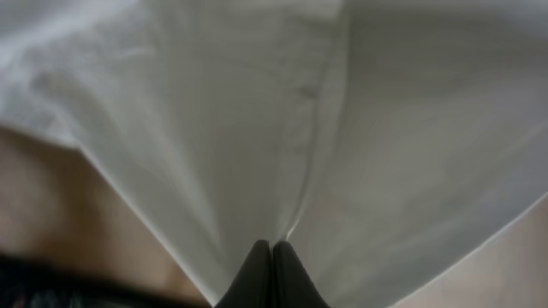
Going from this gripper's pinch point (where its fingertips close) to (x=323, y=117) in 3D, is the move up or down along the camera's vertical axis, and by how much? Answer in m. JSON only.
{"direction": "up", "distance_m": 0.062}

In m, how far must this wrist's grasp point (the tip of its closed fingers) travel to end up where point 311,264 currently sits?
0.20

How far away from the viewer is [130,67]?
238 mm

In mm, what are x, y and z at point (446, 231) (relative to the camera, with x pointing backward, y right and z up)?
(-232, 147, -66)

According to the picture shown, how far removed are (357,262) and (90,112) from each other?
0.29 meters

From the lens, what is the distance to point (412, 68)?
7.43 inches

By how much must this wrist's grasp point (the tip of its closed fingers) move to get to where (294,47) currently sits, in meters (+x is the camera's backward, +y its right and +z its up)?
(-0.104, 0.016, 0.110)

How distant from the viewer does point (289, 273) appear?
0.07 metres

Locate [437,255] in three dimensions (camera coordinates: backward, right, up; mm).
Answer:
(-243, 147, -91)

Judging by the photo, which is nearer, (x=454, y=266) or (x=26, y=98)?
(x=454, y=266)

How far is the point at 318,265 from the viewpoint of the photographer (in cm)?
27.7

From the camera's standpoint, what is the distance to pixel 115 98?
0.26 metres

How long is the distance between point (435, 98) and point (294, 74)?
10.1cm

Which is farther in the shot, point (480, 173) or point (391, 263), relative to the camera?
point (391, 263)

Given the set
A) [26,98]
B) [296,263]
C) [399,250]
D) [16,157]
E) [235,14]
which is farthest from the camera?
[16,157]

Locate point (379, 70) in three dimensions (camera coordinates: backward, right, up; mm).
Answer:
(-194, 76, 58)

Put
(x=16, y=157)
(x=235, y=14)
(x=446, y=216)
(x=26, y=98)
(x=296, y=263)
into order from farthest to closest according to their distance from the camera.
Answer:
1. (x=16, y=157)
2. (x=26, y=98)
3. (x=446, y=216)
4. (x=235, y=14)
5. (x=296, y=263)

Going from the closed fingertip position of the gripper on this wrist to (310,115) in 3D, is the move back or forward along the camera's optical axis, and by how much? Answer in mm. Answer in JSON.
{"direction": "forward", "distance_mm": 123}

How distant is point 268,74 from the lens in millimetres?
211

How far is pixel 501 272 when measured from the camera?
234 millimetres

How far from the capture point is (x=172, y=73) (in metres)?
0.23

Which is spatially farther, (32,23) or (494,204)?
(32,23)

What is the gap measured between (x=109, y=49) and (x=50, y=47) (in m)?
0.06

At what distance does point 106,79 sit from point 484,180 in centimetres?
32.4

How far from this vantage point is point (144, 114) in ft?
0.83

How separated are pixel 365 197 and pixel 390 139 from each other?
0.06 meters

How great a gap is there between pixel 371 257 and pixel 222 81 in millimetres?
207
